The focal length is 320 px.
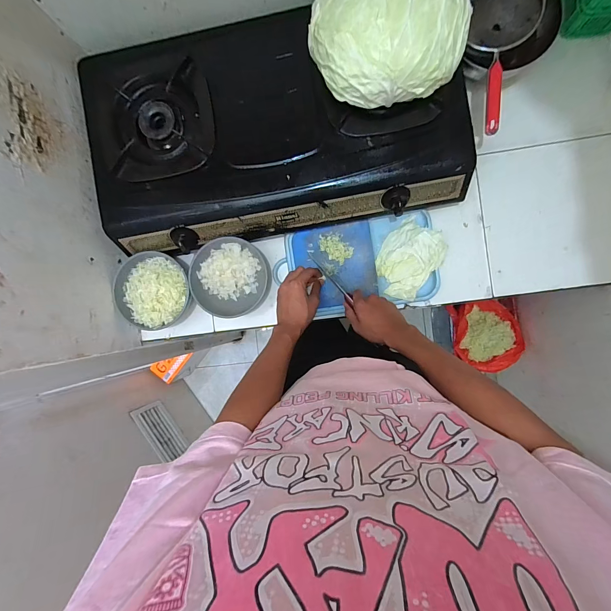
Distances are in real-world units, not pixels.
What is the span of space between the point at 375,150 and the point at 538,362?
34.88 inches

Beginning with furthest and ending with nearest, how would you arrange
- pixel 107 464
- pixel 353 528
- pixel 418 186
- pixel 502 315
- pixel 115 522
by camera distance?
1. pixel 502 315
2. pixel 107 464
3. pixel 418 186
4. pixel 115 522
5. pixel 353 528

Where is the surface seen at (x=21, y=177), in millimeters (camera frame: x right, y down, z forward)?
(-439, -198, 516)

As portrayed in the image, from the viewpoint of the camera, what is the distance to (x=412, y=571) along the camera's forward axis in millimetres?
195

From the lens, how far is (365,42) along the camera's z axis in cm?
46.1

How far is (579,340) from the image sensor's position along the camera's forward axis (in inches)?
33.48

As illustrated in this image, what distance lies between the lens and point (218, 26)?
660 mm

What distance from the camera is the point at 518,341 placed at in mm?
1076

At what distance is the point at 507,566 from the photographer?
198mm

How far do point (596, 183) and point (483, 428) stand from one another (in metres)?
0.724

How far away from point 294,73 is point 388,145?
8.54 inches

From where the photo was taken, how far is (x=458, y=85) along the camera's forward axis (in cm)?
55.9

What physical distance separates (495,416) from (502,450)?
0.074 meters

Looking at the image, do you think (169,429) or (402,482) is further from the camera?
(169,429)

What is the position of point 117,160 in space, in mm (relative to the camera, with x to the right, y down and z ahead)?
(-353, -272, 624)

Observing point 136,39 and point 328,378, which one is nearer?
point 328,378

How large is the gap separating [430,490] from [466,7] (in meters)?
0.617

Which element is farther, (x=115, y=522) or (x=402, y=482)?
(x=115, y=522)

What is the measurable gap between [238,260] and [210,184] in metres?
0.155

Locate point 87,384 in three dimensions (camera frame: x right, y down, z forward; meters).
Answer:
(-0.718, 0.262, 1.075)

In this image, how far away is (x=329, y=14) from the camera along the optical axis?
476 mm

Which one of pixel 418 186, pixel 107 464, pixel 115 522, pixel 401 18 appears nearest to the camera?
pixel 115 522

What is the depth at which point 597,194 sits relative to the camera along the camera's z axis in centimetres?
73.0
